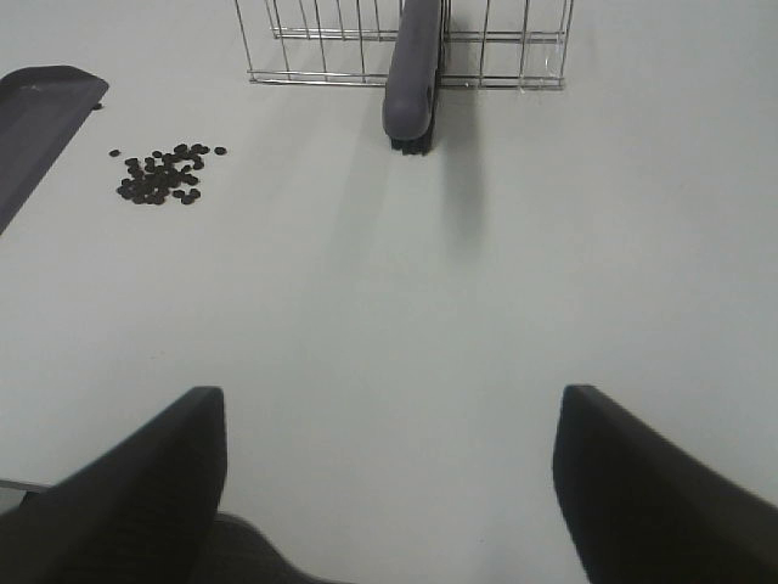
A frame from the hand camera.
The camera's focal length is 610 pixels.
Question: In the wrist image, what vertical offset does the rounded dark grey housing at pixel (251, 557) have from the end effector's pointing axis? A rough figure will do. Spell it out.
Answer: Down by one hundred eighty-four millimetres.

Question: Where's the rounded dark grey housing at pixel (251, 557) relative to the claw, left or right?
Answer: Left.

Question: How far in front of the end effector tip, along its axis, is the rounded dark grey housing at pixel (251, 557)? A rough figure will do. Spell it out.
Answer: One hundred forty-eight millimetres.

